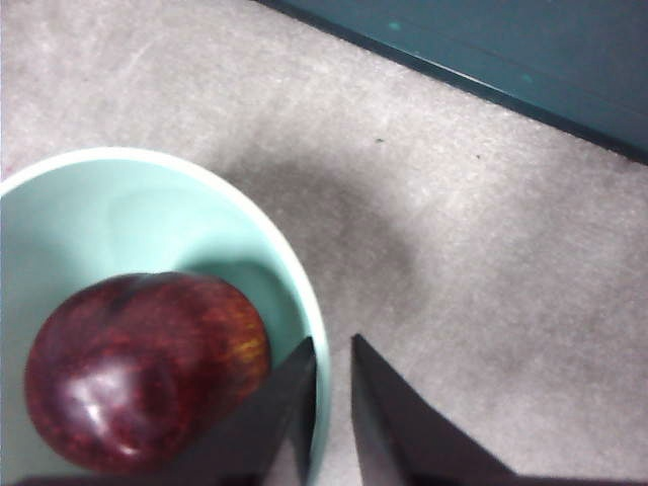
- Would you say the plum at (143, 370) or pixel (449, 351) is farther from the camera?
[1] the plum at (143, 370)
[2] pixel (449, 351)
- [2] pixel (449, 351)
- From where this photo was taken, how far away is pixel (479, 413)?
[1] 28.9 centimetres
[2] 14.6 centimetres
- [2] 14.6 centimetres
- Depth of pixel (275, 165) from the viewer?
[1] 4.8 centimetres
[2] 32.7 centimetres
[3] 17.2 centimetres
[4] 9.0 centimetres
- [3] 17.2 centimetres
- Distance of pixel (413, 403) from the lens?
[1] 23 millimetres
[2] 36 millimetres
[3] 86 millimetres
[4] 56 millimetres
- [3] 86 millimetres
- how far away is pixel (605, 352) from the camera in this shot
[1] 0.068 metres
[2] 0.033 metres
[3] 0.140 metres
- [3] 0.140 metres
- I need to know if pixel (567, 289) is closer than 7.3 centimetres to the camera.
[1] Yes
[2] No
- [2] No
